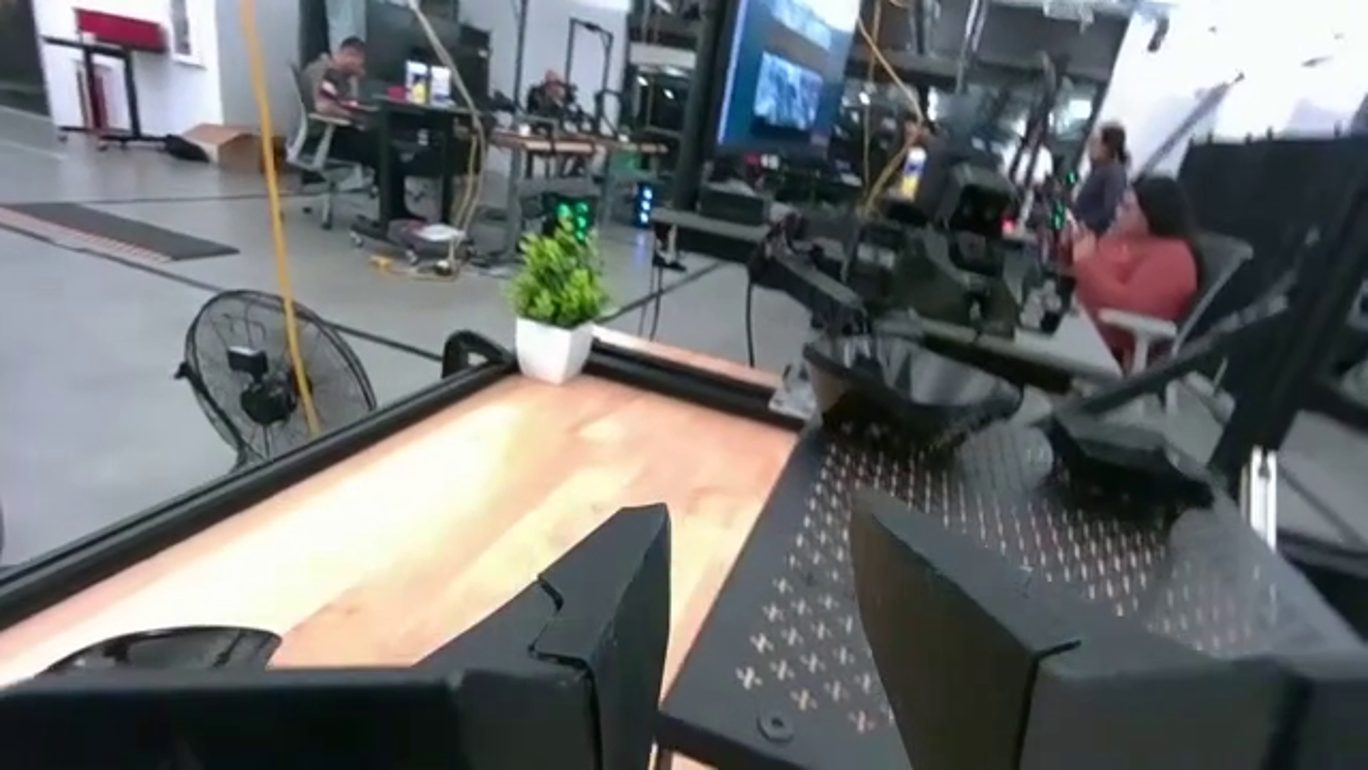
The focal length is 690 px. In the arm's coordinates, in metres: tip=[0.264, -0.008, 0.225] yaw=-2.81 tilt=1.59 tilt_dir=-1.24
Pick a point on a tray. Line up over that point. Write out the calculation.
Tray: at (747, 599)
Spot straight below the gripper: below the image
Error right in the image ≈ 0.026 m
Error up in the image ≈ 0.099 m
Image right, in the arm's axes = (cos(yaw), sin(yaw)) = (cos(-2.81), sin(-2.81)) = (-0.946, -0.326)
Image up, in the arm's axes = (-sin(yaw), cos(yaw)) = (0.326, -0.946)
Move = error right × image right + error up × image up = 0.026 × (-0.946, -0.326) + 0.099 × (0.326, -0.946) = (0.008, -0.102) m
Target = tip + move = (0.264, -0.008) + (0.008, -0.102) = (0.272, -0.110) m
Distance to move = √(0.008² + (-0.102)²) = 0.102 m
Lined up already (within 0.02 m)? 0.102 ≥ 0.02, so no
